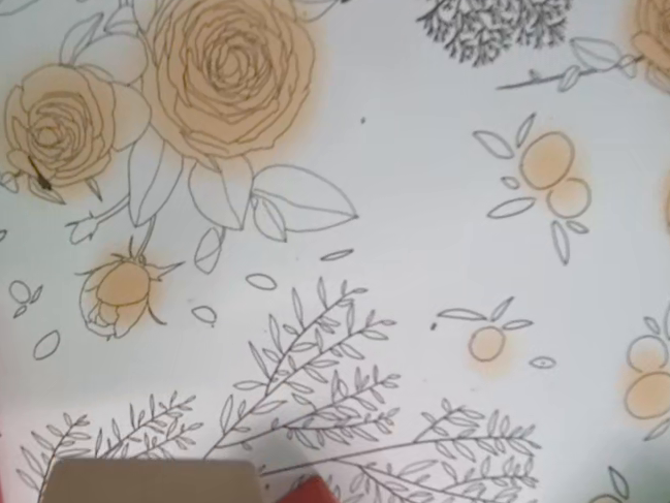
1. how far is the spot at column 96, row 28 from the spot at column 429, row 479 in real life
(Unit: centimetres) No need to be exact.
13 centimetres.
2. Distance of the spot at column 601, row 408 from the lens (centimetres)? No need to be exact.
19 centimetres.
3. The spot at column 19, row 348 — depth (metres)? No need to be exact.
0.16 metres.
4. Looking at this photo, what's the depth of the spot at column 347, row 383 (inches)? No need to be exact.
7 inches.
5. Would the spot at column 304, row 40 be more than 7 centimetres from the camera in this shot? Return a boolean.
True
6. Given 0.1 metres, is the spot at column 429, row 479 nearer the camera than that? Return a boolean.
False
